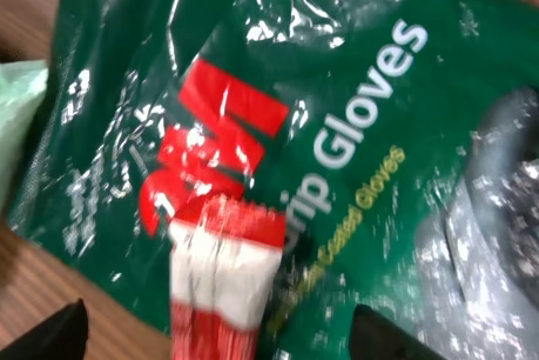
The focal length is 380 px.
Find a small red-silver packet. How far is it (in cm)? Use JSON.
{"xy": [227, 231], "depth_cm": 10.1}
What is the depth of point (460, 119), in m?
0.086
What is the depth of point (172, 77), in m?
0.109
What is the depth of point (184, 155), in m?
0.111
